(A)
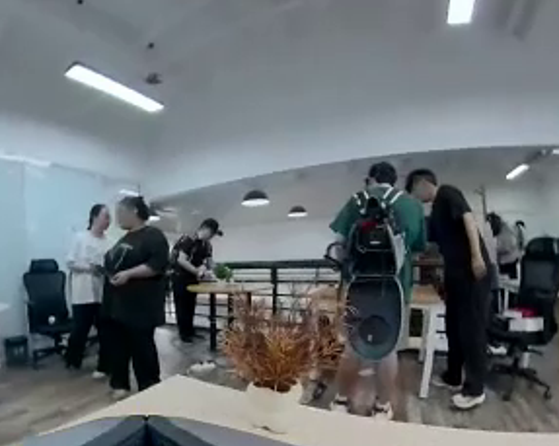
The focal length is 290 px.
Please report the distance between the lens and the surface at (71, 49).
~256 cm
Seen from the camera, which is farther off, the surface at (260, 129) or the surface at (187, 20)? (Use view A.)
the surface at (260, 129)
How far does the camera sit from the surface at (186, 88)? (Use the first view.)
~421 cm
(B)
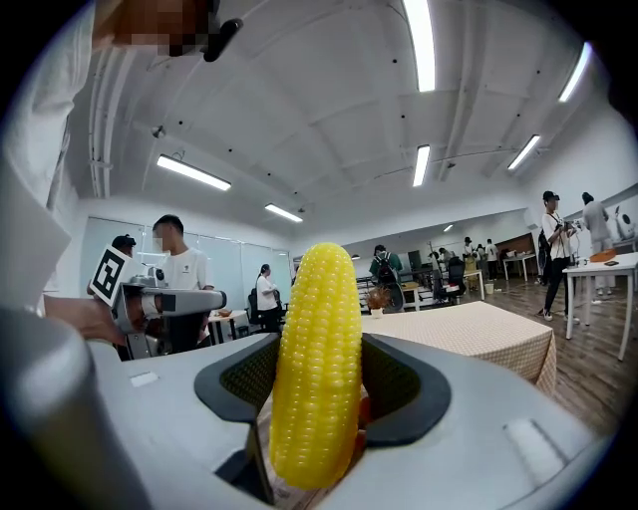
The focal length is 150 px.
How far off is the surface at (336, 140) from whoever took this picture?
~247 cm
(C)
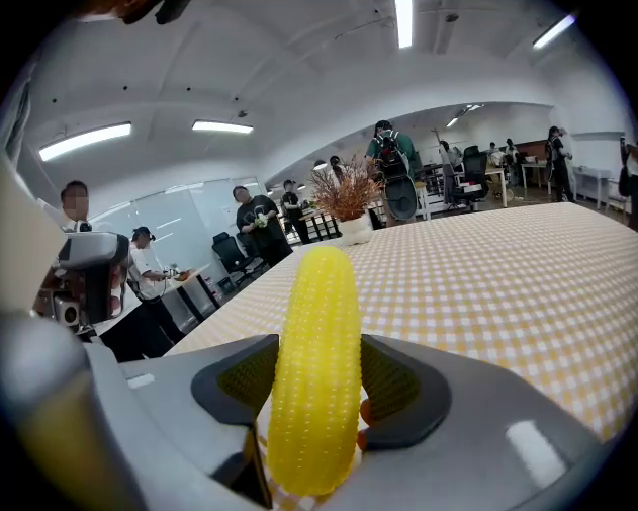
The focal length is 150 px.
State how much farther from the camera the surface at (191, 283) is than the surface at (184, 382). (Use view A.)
~269 cm
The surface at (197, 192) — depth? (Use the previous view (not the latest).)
~268 cm
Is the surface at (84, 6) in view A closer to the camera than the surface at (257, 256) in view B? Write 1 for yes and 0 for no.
1
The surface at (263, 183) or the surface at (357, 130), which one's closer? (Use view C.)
the surface at (357, 130)
